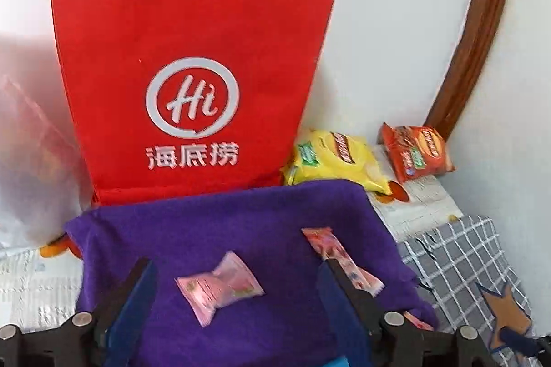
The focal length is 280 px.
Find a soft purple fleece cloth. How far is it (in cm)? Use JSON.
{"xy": [243, 229], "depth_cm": 33.0}
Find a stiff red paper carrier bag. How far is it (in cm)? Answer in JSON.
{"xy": [193, 79], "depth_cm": 22.5}
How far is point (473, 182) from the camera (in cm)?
47.6
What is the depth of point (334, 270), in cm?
9.9
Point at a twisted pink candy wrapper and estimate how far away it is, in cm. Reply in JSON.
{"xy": [219, 287], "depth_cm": 25.6}
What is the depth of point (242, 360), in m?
0.221
